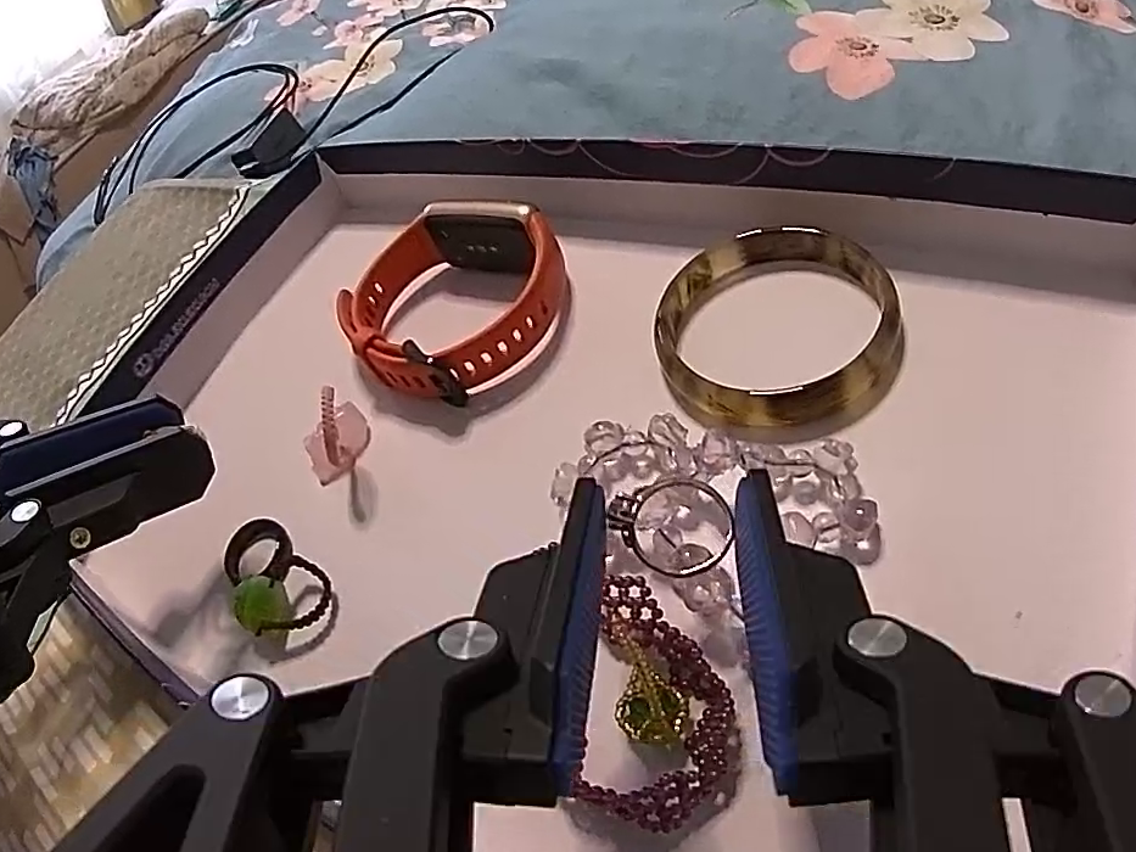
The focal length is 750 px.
Someone wants to drag the red smartwatch to the tray at pixel (1036, 449). Do they drag it right or left in the picture?

right

Is the red smartwatch too wide for the jaws at an opening of 130 millimetres?

no

If the robot picked up the tray at pixel (1036, 449) and carried it over to the red smartwatch, would it move up or down in the image?

up

Depth relative to the camera, the red smartwatch vs the tray at pixel (1036, 449): closer or farther?

farther

